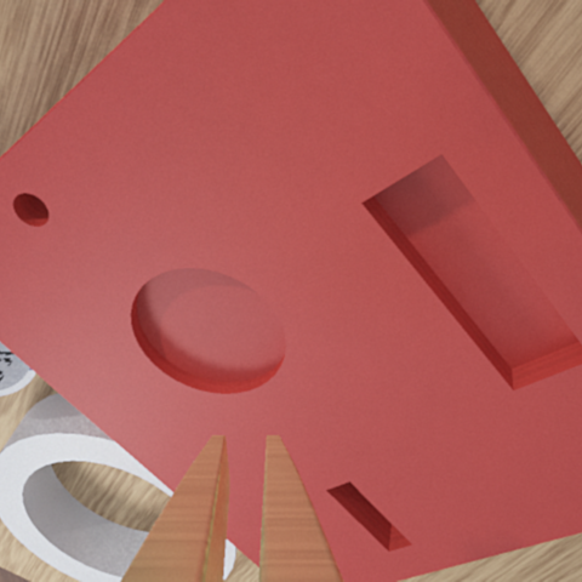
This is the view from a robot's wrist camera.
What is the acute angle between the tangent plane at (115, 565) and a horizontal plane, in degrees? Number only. 90
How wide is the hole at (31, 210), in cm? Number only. 0.9
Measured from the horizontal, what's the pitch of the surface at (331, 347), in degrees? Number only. 0
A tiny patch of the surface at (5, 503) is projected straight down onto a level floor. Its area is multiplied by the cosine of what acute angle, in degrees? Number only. 0
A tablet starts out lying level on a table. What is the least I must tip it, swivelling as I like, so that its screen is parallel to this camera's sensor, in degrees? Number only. 38
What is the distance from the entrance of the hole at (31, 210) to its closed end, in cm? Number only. 0.8
